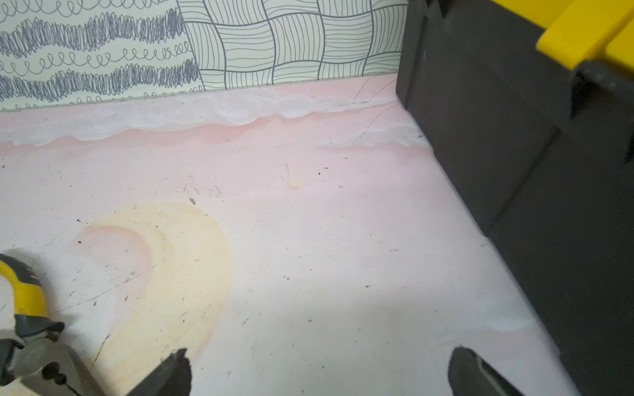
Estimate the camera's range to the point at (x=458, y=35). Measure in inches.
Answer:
approx. 7.6 in
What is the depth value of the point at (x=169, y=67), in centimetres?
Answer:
approx. 38.5 cm
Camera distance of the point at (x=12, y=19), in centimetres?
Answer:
approx. 32.7 cm
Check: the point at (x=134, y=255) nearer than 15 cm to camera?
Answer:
no
